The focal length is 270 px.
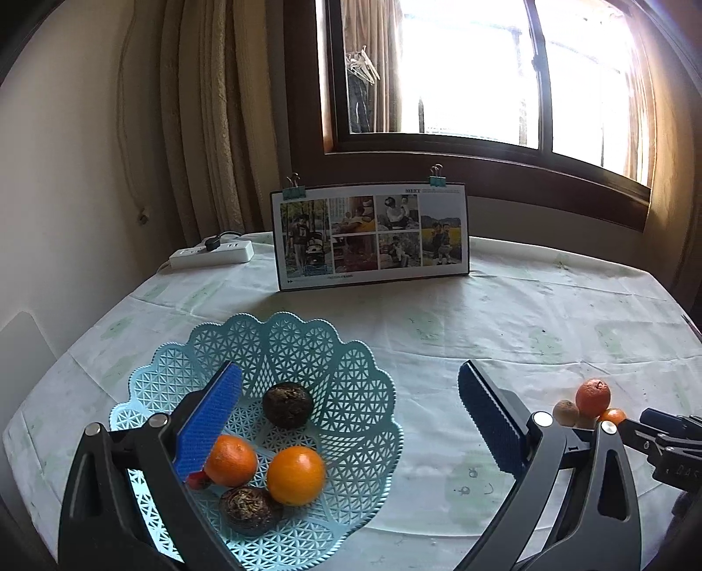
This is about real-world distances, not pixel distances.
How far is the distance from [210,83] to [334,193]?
602 millimetres

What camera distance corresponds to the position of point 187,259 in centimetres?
47.6

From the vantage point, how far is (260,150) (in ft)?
2.219

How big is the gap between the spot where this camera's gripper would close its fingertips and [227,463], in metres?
0.107

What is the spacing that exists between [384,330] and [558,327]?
23.5 cm

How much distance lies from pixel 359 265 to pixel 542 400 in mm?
293

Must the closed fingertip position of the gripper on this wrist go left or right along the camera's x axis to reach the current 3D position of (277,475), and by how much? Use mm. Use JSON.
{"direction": "left", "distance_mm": 42}

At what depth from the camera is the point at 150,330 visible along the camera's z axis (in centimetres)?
30.6

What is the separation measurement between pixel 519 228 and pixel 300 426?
2.571 feet

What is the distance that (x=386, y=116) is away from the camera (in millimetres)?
842

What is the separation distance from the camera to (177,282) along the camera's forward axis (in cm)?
43.1

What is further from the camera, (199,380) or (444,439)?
(199,380)

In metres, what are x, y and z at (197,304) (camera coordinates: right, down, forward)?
(-0.228, 0.023, 0.363)

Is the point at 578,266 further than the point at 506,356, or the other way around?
the point at 578,266

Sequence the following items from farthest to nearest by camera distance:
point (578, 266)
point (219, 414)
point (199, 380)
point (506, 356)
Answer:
point (578, 266), point (506, 356), point (199, 380), point (219, 414)

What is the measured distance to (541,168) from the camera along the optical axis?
22.91 inches

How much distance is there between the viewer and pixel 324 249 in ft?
1.239

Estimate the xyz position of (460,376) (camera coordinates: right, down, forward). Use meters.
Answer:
(0.049, 0.038, 0.106)

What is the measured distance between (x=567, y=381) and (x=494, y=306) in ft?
0.482

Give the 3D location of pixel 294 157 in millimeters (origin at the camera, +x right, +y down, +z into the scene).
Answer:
(-171, -416, 772)

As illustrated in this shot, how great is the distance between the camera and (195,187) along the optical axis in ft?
2.328

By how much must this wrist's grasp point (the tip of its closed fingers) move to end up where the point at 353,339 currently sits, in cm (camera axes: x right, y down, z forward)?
(0.6, 2.0, 15.9)

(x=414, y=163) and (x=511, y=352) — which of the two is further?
(x=414, y=163)

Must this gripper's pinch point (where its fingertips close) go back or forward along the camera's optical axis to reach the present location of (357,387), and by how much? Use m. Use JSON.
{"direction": "forward", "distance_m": 0.062}

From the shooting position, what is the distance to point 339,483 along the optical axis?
142 mm

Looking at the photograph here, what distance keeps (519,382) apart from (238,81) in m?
0.898

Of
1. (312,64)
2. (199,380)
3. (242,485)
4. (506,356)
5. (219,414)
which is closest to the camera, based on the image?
(219,414)
